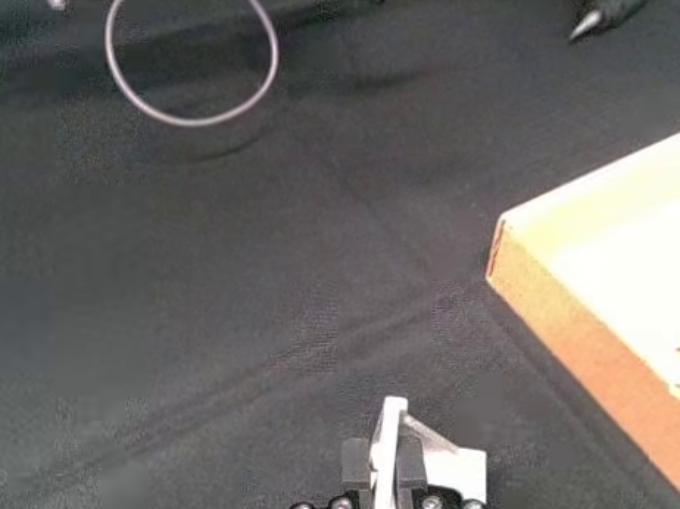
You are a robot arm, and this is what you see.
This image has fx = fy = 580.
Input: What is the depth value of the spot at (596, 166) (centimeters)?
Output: About 30.9 centimeters
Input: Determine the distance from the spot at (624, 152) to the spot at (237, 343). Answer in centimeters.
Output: About 23.1 centimeters
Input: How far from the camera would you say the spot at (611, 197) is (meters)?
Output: About 0.257 meters
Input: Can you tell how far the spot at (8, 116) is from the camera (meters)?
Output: About 0.338 meters
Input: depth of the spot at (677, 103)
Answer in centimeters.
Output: About 34.4 centimeters
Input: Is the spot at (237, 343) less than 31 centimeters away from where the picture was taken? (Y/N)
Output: Y
